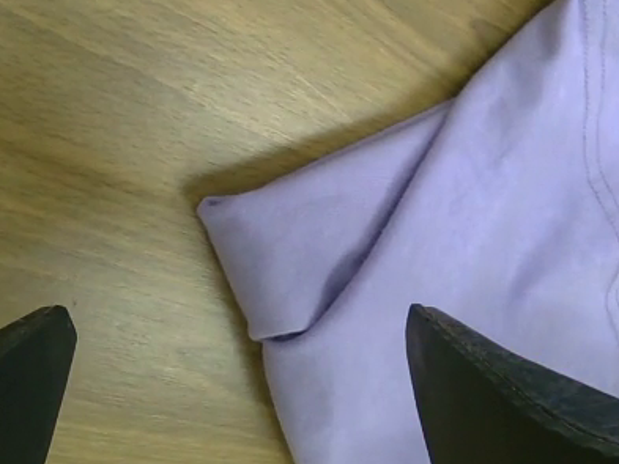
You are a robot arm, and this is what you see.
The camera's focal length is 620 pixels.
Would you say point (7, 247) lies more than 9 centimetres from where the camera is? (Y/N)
Y
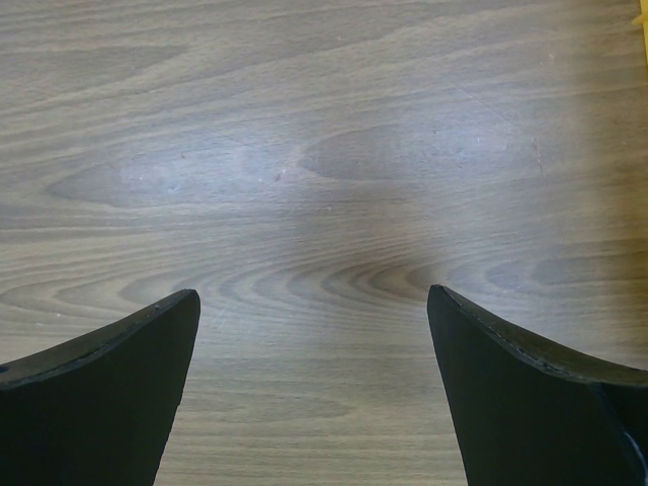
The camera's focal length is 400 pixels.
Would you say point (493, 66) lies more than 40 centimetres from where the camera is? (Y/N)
N
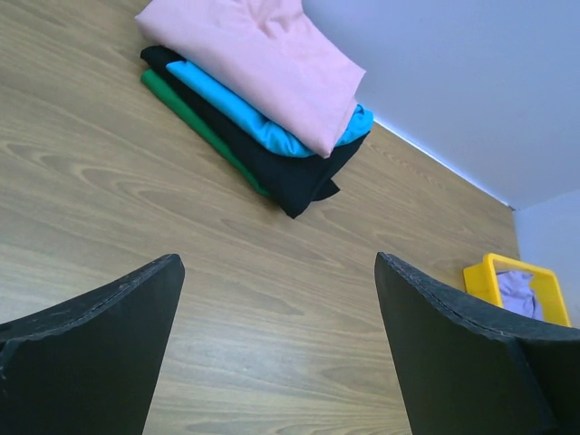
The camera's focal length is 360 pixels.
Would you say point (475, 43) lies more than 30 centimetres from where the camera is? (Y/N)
Y
